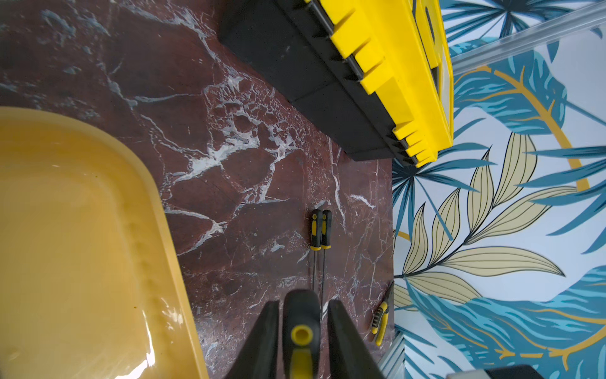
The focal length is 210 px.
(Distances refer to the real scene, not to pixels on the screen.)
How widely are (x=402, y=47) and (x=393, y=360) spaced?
2.355ft

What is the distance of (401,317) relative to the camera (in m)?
0.67

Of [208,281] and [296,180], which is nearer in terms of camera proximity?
[208,281]

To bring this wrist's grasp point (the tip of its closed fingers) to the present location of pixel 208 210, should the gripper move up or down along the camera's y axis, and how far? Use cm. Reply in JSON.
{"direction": "up", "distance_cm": 2.9}

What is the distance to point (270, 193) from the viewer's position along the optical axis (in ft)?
0.96

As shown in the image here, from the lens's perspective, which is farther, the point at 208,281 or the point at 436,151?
the point at 436,151

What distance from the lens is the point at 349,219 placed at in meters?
0.45

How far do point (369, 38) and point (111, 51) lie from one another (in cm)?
21.5

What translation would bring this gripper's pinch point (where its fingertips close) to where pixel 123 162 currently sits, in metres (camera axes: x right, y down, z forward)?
(-0.110, -0.065, 0.035)

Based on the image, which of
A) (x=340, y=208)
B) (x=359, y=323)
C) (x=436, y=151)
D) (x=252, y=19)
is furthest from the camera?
(x=359, y=323)

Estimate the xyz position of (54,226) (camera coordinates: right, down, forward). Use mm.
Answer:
(-167, 24, 143)

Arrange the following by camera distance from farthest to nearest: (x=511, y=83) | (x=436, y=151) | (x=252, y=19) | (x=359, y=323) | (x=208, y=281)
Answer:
(x=511, y=83)
(x=359, y=323)
(x=436, y=151)
(x=208, y=281)
(x=252, y=19)

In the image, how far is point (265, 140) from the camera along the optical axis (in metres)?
0.29

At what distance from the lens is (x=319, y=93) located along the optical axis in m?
0.28

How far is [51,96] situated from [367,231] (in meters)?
0.51

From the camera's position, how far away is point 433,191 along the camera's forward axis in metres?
0.62

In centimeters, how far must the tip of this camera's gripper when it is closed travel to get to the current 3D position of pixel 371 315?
49.7

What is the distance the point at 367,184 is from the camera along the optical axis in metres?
0.52

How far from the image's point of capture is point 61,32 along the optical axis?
0.15 meters

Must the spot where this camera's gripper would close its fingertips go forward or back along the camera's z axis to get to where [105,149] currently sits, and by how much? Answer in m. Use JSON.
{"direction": "forward", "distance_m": 0.028}

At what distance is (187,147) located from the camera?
214mm

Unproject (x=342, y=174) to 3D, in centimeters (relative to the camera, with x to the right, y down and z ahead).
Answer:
(8.1, -2.7, 43.4)

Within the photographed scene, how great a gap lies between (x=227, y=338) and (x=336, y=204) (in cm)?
26.4

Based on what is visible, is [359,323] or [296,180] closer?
[296,180]

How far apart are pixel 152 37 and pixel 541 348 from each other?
0.85 metres

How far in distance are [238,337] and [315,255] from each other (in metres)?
0.15

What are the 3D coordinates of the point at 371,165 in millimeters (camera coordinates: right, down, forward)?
(173, -56, 537)
